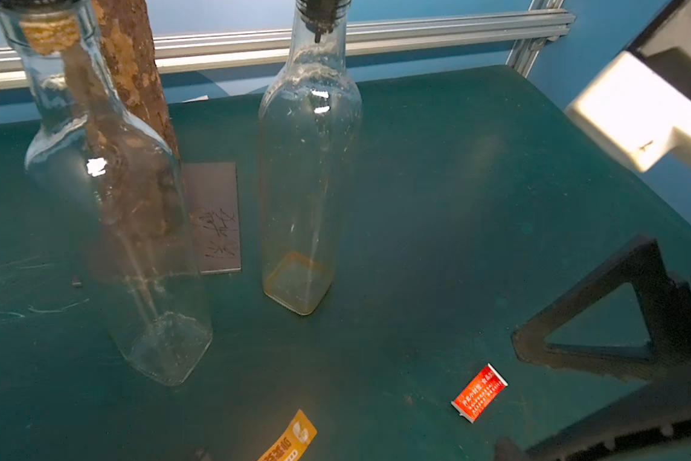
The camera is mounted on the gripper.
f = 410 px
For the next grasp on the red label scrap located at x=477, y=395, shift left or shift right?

right

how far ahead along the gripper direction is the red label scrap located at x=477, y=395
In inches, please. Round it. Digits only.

7

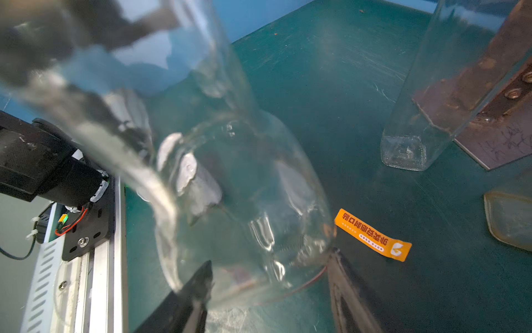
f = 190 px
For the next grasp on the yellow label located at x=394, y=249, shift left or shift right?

right

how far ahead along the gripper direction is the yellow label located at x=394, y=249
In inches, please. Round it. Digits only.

3

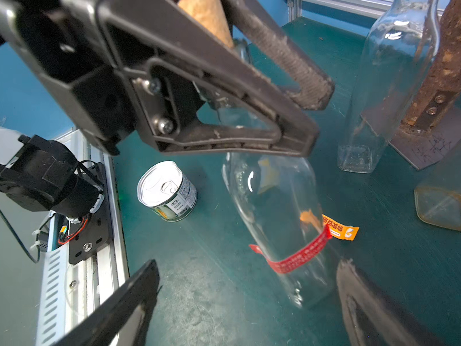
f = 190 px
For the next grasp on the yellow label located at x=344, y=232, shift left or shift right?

right

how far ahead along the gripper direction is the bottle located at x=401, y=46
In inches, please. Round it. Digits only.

6

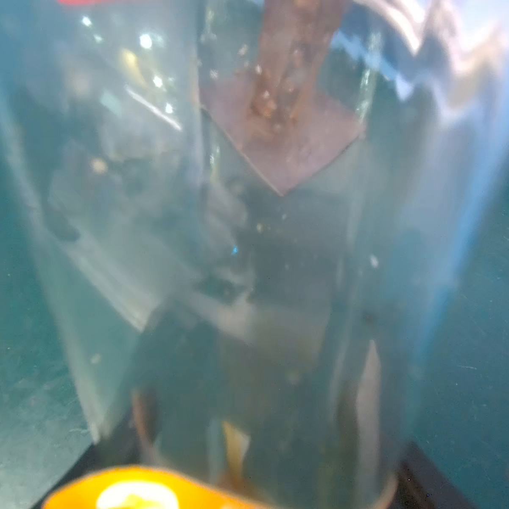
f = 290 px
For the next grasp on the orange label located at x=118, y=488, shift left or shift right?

left

